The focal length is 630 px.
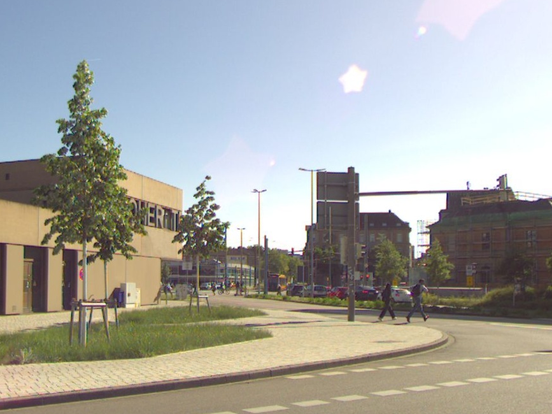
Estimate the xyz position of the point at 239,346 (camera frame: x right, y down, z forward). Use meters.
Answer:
(-0.77, 2.82, 13.11)

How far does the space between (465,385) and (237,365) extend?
3286 millimetres

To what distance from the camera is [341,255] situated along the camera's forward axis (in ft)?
90.0

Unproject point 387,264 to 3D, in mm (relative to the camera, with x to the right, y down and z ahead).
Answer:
(13068, 6836, 79652)

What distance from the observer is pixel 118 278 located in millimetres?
33309

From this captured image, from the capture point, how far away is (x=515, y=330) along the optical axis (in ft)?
64.9

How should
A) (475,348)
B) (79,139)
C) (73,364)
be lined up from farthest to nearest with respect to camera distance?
1. (475,348)
2. (79,139)
3. (73,364)

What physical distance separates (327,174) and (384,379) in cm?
1875

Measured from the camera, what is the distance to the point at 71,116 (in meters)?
13.4

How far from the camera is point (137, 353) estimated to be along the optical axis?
1160 centimetres

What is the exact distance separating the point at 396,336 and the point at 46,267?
1710 centimetres

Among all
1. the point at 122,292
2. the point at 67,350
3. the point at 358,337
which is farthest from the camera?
the point at 122,292

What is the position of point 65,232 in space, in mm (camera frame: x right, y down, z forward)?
(-4400, 495, 12628)

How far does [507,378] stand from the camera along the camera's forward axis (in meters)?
9.60

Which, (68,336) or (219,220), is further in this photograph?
(219,220)

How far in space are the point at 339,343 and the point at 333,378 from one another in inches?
176

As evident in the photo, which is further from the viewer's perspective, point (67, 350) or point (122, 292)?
point (122, 292)

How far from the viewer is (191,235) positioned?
26.1 m

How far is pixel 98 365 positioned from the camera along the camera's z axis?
970 cm

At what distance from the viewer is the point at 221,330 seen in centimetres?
1609

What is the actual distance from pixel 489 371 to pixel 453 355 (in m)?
2.21

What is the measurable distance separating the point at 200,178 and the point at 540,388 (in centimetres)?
1946

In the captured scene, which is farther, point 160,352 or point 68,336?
point 68,336
